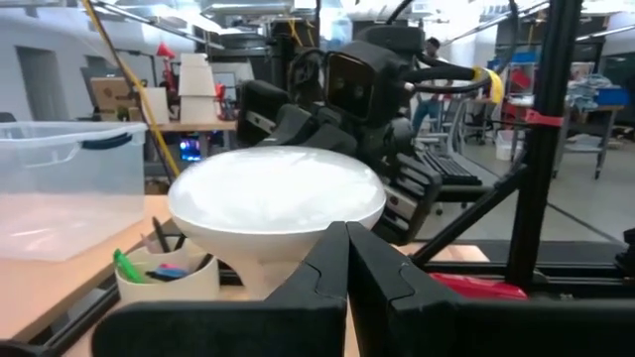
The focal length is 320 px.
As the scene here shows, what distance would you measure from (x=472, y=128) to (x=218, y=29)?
4.643 m

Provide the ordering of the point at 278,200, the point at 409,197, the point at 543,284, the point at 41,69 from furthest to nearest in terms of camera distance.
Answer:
the point at 41,69
the point at 543,284
the point at 409,197
the point at 278,200

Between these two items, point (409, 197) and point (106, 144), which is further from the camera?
point (106, 144)

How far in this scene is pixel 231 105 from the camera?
2311 millimetres

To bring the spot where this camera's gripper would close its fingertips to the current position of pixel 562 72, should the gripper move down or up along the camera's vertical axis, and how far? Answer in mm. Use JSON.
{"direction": "up", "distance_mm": 184}

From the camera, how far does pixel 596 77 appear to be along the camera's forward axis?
4.096m

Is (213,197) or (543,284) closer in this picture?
(213,197)

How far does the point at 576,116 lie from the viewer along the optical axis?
4.389 meters

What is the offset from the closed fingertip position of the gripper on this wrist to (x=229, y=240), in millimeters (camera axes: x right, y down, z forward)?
(-44, 3, 10)

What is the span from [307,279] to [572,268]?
0.769 metres

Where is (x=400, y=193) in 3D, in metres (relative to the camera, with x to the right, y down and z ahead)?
(0.056, 0.009, 0.224)

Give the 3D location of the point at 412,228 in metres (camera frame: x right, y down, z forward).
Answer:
(0.065, 0.033, 0.228)

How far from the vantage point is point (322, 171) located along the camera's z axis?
0.150 meters

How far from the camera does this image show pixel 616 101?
4.030 metres

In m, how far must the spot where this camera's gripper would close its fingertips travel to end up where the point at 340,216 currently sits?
0.016

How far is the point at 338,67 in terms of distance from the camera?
239mm

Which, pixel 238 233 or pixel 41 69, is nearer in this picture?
pixel 238 233

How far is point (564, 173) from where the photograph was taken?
4.595 metres

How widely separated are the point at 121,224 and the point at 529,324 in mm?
937

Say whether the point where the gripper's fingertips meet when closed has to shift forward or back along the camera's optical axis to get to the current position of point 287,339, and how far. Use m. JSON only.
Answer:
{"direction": "back", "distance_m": 0.073}

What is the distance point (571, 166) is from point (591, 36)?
196.5cm

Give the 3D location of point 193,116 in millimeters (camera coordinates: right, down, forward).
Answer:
(-859, -443, 2182)

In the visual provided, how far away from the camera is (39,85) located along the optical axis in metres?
4.240

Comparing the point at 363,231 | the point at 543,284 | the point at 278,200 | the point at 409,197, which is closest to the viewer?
the point at 363,231

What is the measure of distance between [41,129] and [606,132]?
5670 millimetres

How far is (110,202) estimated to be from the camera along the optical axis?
2.493 feet

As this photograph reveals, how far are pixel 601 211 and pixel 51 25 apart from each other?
7029 millimetres
